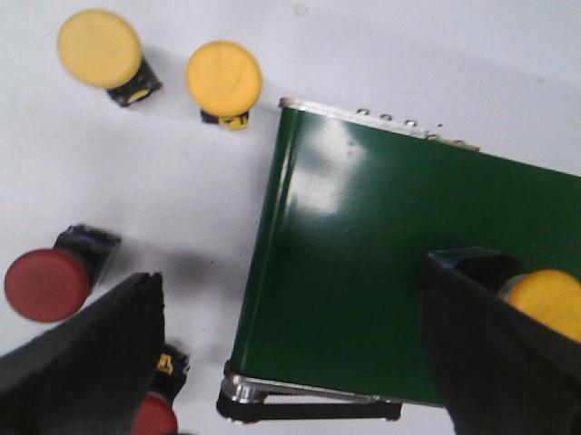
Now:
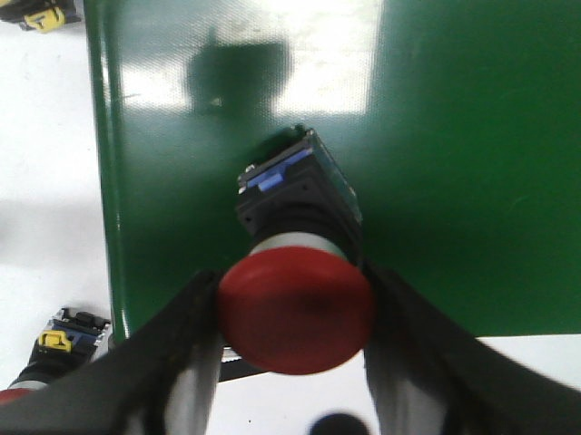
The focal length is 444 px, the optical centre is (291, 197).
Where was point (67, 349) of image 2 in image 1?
[170, 372]
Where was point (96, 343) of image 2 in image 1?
[184, 372]
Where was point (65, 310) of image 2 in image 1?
hidden
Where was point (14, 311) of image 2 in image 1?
hidden
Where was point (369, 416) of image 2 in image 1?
out of view
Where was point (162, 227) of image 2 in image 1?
[291, 286]
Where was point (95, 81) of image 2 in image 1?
[275, 176]
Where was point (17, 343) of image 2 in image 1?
hidden
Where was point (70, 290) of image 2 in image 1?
hidden
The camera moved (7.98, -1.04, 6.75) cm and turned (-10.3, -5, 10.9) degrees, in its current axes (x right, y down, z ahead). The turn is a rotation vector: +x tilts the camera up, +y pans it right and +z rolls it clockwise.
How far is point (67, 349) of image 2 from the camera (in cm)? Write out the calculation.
Match in image 1: (170, 372)
Lens distortion: small
With the camera's turn undone = (170, 372) rotated by (10.3, 5, -10.9) degrees = (241, 298)
Shift in x = 241 - 67 = 174 px
Pixels from centre = 241 - 291 = -50 px
Depth = (focal length * move right - pixels from centre * move ahead) / shift = (444 * 7.98 - (-50) * 6.75) / 174 = (3543.12 - (-337.5)) / 174 = 3880.62 / 174 = 22.3 cm
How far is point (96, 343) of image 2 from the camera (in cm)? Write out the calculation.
Match in image 1: (184, 372)
Lens distortion: small
With the camera's turn undone = (184, 372) rotated by (10.3, 5, -10.9) degrees = (254, 296)
Shift in x = 254 - 96 = 158 px
Pixels from centre = 254 - 291 = -37 px
Depth = (focal length * move right - pixels from centre * move ahead) / shift = (444 * 7.98 - (-37) * 6.75) / 158 = (3543.12 - (-249.75)) / 158 = 3792.87 / 158 = 24.0 cm
